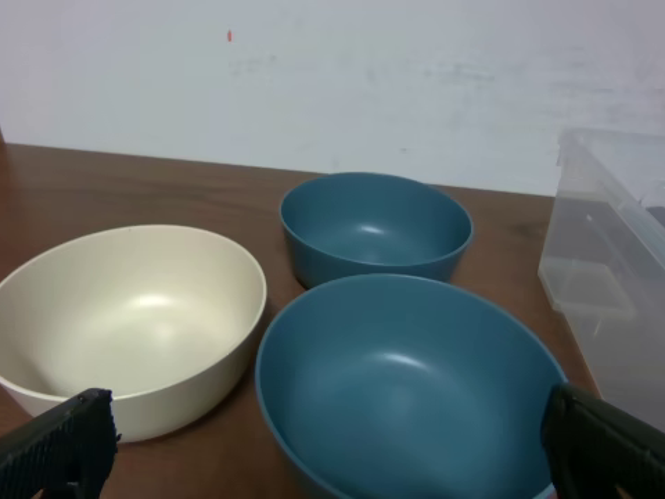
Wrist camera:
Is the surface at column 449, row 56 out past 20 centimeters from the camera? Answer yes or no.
yes
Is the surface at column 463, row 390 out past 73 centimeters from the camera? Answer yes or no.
no
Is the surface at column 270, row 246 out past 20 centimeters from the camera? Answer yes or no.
yes
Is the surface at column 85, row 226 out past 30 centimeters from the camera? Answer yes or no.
yes
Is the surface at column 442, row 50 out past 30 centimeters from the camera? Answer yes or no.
yes
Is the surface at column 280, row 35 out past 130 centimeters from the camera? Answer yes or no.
no
